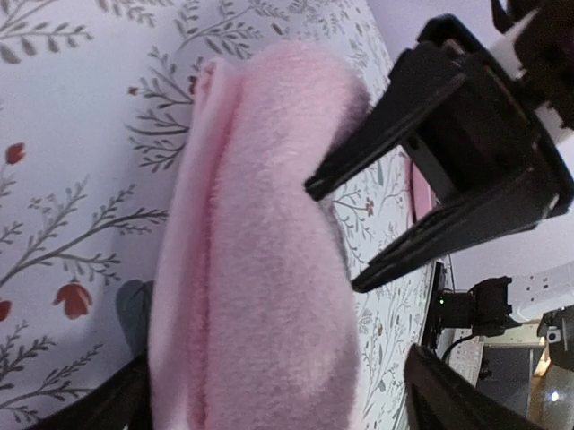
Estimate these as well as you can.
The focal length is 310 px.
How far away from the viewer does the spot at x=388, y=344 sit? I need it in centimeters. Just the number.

28

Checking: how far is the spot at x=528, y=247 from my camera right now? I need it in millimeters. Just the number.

567

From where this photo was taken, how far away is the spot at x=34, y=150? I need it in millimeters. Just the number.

68

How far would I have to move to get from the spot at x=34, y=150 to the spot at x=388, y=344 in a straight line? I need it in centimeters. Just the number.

32

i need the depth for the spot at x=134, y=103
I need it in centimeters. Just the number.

10

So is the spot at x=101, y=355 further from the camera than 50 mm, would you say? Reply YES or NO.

YES

